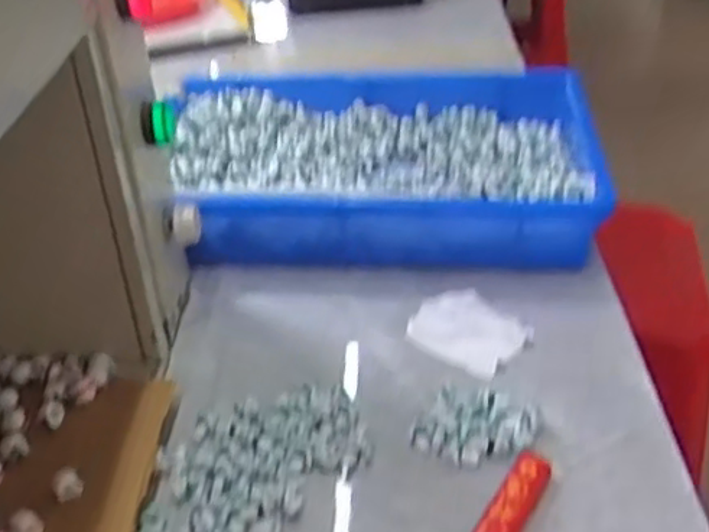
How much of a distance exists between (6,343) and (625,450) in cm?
36.3

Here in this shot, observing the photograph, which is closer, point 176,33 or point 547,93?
point 547,93

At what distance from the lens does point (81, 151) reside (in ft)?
1.429

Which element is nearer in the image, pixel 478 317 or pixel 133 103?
pixel 133 103

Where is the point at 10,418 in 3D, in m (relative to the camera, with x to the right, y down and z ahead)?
(-0.194, 0.086, 0.456)

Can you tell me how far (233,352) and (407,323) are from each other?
0.116 m

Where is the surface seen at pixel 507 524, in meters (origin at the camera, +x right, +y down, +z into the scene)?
(0.074, 0.124, 0.398)

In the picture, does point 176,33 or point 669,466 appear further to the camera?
point 176,33

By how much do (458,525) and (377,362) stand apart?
0.429 ft

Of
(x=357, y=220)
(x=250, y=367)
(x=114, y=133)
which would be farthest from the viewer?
(x=357, y=220)

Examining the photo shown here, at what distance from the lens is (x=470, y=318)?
1.786 feet

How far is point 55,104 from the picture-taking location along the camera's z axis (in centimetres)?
41.1

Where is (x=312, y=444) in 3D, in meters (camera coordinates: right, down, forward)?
(-0.023, 0.098, 0.451)

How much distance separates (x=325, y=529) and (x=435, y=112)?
45.7cm

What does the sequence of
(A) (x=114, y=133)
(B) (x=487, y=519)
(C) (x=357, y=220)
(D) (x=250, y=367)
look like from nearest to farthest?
(B) (x=487, y=519) → (A) (x=114, y=133) → (D) (x=250, y=367) → (C) (x=357, y=220)

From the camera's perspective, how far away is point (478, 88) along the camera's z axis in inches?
29.86

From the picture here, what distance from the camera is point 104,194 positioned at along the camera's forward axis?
45.8 cm

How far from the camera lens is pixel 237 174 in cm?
69.8

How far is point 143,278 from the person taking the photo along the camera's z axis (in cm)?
50.0

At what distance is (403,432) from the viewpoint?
1.500 ft

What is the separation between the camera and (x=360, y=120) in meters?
0.757

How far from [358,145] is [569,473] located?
0.383 metres

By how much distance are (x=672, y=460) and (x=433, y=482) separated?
0.126m
